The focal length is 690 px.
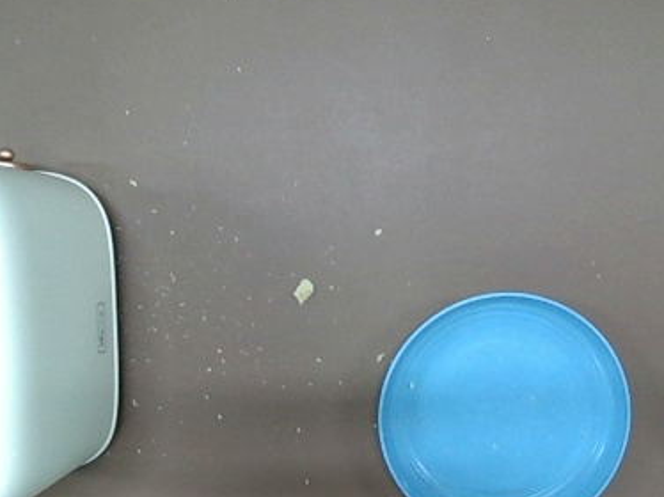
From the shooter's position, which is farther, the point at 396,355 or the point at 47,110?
the point at 47,110

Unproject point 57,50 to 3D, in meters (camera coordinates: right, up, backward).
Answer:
(-0.210, 0.151, -0.565)

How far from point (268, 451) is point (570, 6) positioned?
42.5cm

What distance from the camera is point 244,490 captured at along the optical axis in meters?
0.56

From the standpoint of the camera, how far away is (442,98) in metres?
0.54

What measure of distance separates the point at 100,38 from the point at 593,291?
1.423 ft

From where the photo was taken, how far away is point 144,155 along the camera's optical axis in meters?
0.56

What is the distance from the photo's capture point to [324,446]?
55.2cm

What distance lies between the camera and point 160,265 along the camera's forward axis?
0.56 meters

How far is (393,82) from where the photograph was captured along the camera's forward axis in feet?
1.79

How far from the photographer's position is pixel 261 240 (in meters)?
0.56

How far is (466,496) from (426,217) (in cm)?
22.8

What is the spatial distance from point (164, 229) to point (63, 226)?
95 mm

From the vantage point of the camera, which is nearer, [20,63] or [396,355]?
[396,355]

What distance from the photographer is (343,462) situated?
55.1cm

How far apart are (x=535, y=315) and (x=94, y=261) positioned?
13.11 inches

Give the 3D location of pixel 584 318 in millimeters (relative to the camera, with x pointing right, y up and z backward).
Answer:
(204, -56, -537)

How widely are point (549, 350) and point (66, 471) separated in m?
0.37

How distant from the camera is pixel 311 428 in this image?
553 mm

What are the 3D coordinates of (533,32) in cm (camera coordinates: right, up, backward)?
(15.6, 16.6, -53.9)
